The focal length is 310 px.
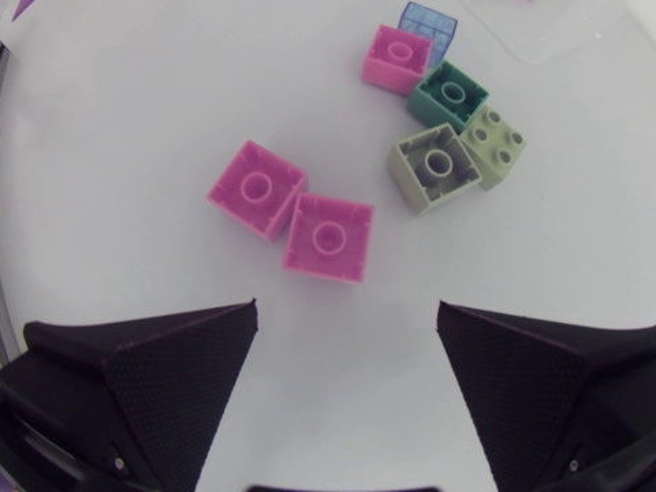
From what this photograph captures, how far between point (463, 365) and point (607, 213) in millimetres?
175

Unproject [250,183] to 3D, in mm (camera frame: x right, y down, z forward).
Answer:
(-33, -26, 128)

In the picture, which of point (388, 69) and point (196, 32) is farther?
point (196, 32)

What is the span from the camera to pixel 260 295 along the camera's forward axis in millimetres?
139

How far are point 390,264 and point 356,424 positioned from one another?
0.259ft

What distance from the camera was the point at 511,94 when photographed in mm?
160

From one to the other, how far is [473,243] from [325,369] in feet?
0.310

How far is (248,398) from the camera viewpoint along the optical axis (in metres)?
0.131

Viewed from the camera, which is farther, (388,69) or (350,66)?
(350,66)

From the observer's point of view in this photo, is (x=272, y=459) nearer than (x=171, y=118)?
Yes

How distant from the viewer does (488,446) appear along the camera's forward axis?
64 millimetres

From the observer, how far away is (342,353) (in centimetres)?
13.6

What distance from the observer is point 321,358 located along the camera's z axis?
0.135 meters

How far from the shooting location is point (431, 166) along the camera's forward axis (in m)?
0.138

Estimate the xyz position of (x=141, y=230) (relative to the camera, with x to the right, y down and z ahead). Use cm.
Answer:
(-9.8, -0.7, 14.1)

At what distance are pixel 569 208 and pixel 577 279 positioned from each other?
4.5cm

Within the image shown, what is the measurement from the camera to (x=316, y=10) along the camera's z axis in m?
0.166

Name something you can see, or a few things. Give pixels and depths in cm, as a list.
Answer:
- duplo bricks [327, 237]: 12.6 cm
